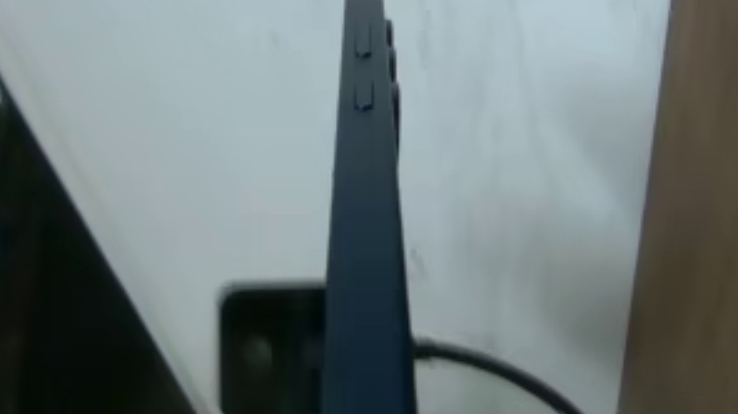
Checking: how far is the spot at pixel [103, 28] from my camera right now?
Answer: 422 mm
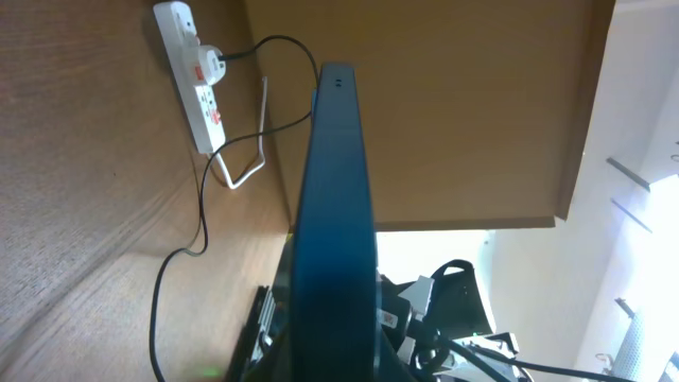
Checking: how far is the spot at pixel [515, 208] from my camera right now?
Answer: 976 mm
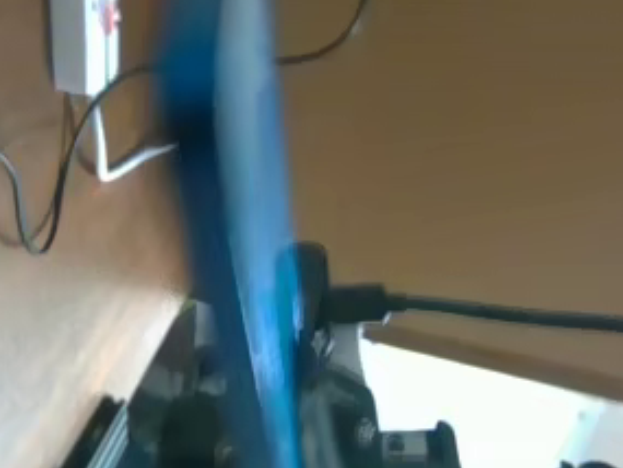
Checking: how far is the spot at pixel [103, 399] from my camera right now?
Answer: 680 mm
